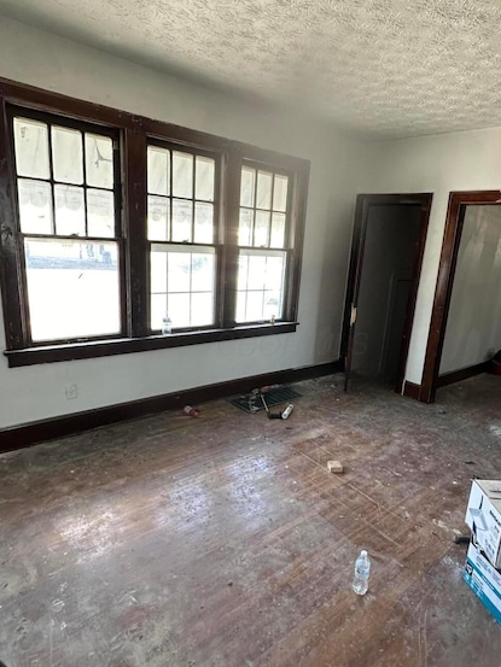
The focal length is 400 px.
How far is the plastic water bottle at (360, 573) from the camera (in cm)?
185.5
